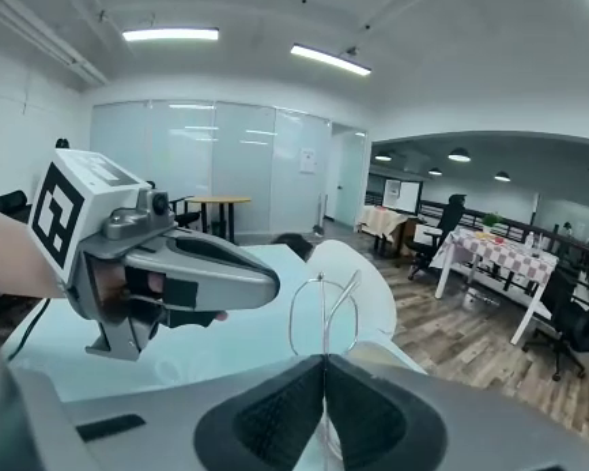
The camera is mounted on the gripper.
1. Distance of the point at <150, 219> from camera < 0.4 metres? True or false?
True.
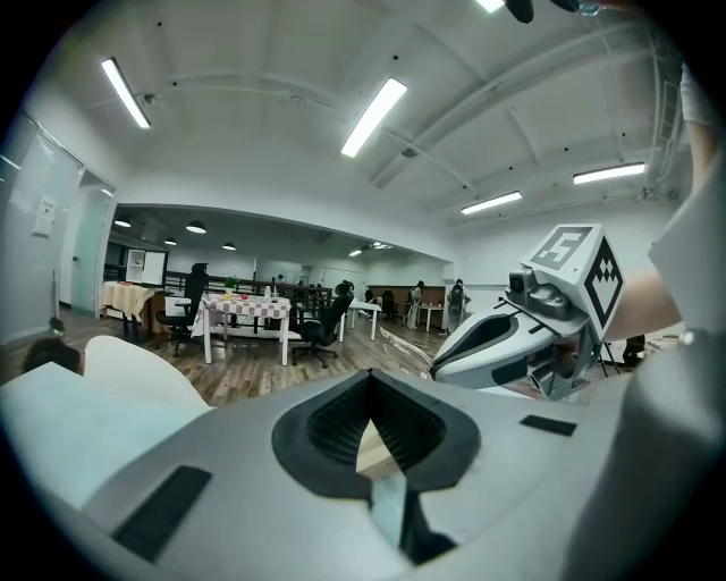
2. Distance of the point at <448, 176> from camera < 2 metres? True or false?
False.
